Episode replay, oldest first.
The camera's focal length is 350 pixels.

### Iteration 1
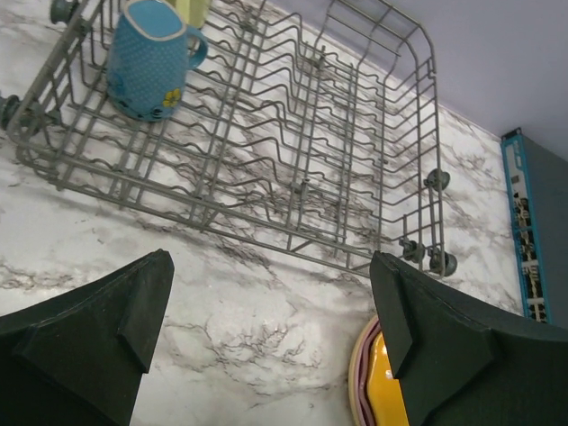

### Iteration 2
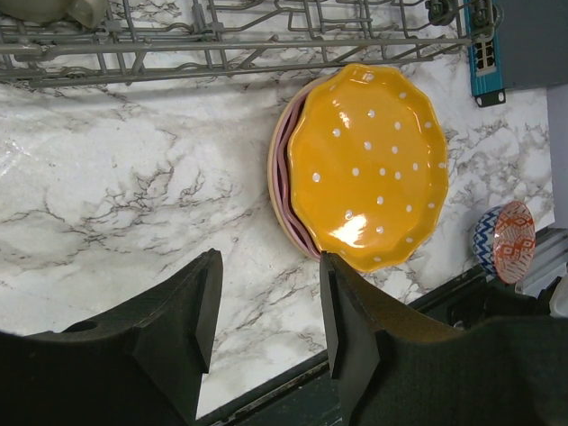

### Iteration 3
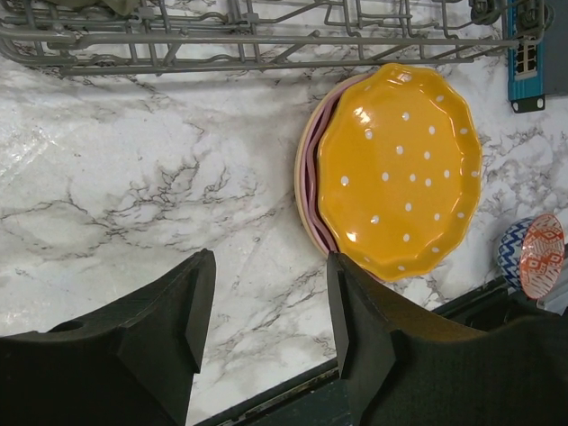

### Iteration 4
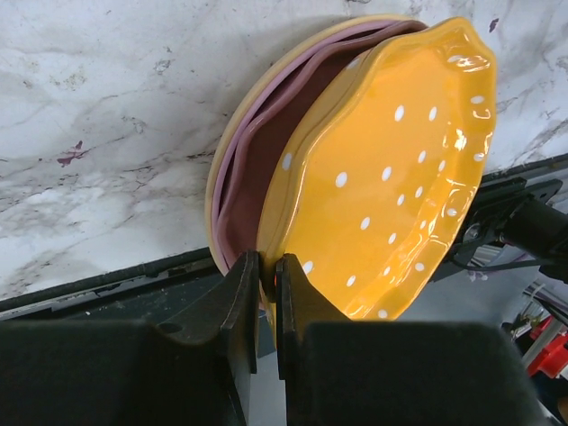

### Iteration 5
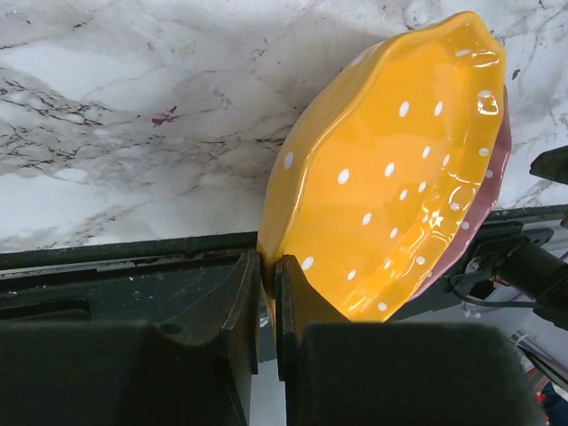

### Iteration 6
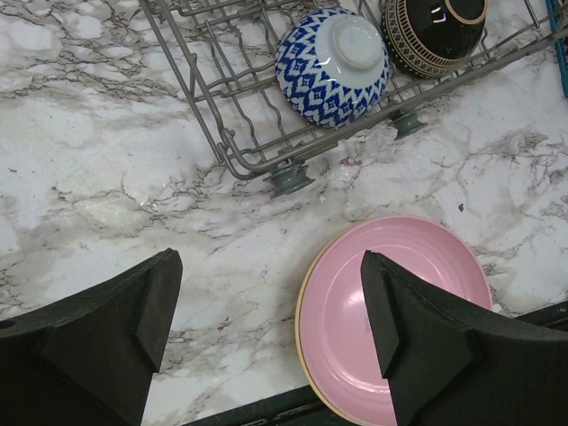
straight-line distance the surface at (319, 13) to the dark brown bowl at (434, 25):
118 mm.
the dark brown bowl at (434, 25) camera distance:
340 mm.
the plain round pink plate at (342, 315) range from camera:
341 mm.
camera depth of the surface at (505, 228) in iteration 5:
448 mm.
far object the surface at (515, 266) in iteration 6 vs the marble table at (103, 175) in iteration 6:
The surface at (515, 266) in iteration 6.
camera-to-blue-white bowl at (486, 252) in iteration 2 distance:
484 mm.
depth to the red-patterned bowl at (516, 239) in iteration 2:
504 mm.
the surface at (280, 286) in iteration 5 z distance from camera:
103 mm.
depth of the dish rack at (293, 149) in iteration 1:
488 mm.
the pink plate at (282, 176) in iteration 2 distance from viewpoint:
307 mm.
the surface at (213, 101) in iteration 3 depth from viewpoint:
291 mm.
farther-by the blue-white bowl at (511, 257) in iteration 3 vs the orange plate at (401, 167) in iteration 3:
130 mm.
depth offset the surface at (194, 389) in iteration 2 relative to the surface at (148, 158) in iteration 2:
-178 mm.
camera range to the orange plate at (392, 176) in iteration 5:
208 mm.
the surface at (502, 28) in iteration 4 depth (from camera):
265 mm.
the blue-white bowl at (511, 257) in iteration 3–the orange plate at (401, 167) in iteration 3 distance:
254 mm.
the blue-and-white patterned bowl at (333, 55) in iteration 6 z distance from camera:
303 mm.
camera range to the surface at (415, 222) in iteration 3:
350 mm.
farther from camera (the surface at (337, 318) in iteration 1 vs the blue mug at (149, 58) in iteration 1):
The surface at (337, 318) in iteration 1.
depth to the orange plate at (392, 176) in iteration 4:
208 mm.
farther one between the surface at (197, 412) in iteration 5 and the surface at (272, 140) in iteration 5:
The surface at (272, 140) in iteration 5.
